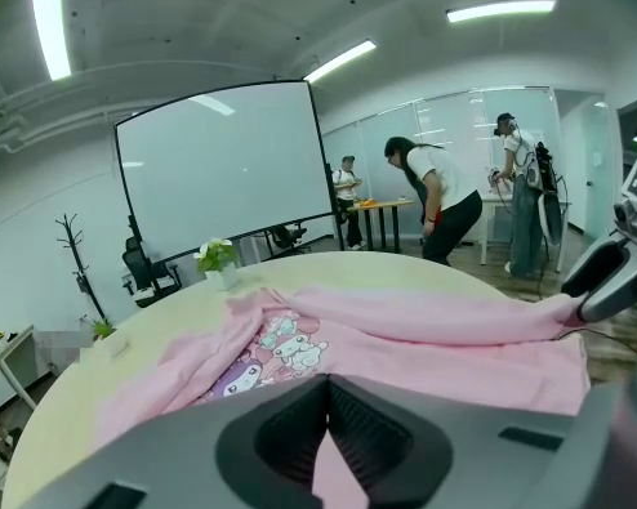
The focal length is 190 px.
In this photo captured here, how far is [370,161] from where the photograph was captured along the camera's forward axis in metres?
3.405

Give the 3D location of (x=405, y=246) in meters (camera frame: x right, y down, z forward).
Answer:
(1.385, -0.147, 2.947)

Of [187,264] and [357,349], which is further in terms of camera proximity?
[187,264]

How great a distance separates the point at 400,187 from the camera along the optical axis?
125.39 inches

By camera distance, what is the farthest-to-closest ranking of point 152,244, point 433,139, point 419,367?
point 433,139 → point 152,244 → point 419,367

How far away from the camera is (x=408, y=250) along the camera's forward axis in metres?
2.745

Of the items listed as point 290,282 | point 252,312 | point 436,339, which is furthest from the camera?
point 290,282

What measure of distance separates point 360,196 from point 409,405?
395.7cm

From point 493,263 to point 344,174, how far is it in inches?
98.38

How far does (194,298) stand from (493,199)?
252.0 cm

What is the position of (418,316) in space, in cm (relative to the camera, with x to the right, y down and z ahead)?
(12.8, 7.7, 22.1)

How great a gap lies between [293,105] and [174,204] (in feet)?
2.962

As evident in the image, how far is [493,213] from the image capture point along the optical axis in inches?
90.29

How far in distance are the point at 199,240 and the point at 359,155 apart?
3.384 metres

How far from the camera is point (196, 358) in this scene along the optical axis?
20.9 centimetres

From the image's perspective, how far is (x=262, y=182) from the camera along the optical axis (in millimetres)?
1111

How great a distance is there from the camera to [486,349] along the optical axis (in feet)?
0.498

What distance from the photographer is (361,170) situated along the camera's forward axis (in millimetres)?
3578

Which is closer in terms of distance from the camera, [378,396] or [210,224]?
[378,396]

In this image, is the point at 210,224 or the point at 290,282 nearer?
the point at 290,282

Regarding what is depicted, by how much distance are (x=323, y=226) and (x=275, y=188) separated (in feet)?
11.409

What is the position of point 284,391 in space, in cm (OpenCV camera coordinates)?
(-1.7, 6.5, 7.7)

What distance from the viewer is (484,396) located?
0.108 metres
